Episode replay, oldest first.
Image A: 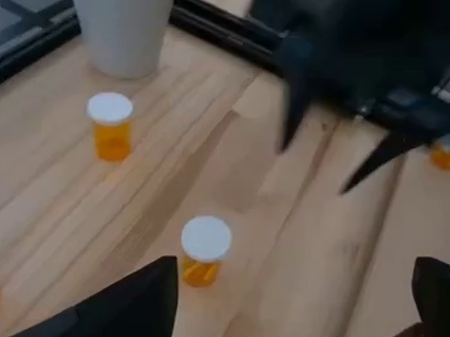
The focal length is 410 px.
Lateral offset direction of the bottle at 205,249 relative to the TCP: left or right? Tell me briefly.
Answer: It's left for the bottle at 205,249.
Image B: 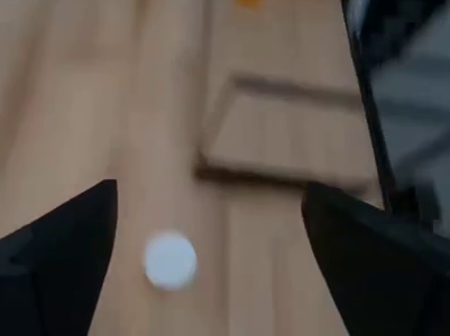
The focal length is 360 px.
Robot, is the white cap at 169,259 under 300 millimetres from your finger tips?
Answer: Yep.
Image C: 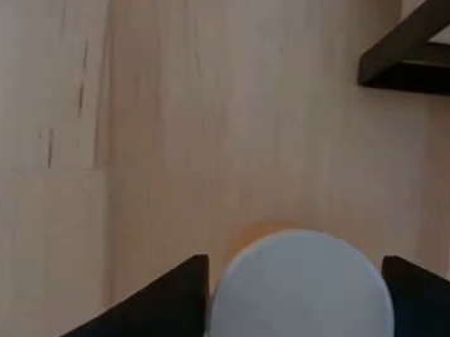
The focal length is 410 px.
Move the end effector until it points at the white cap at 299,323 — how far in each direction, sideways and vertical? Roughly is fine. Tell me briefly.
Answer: Move the gripper 2 millimetres left and 2 millimetres down.
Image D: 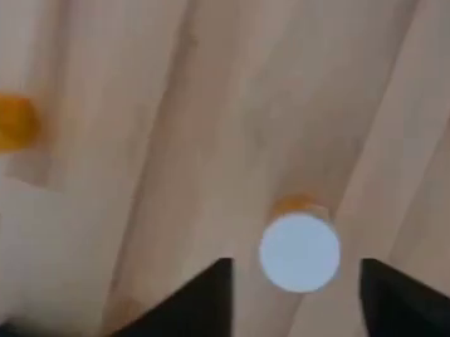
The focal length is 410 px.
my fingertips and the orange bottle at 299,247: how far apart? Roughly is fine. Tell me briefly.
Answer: Around 114 millimetres, I'd say.
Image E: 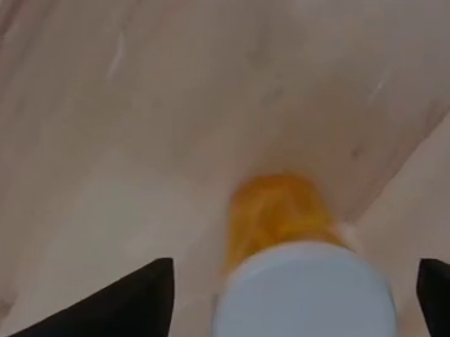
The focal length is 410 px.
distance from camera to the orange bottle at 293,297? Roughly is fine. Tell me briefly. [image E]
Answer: 94 millimetres, roughly.
